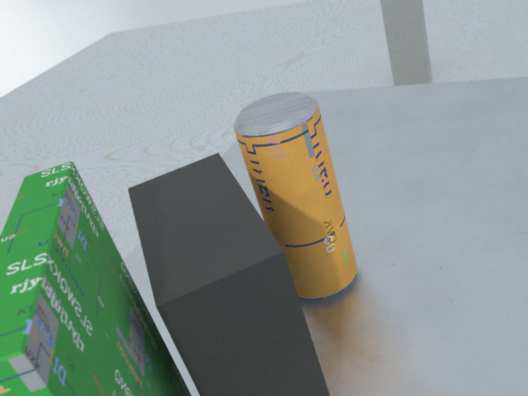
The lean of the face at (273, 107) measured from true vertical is 90 deg.
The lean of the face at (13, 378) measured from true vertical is 0 deg.
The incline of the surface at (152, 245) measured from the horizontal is 0 deg.
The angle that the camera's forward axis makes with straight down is 60 deg.
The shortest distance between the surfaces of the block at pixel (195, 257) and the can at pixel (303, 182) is 1.3 cm.
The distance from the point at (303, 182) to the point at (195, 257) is 10.4 cm.
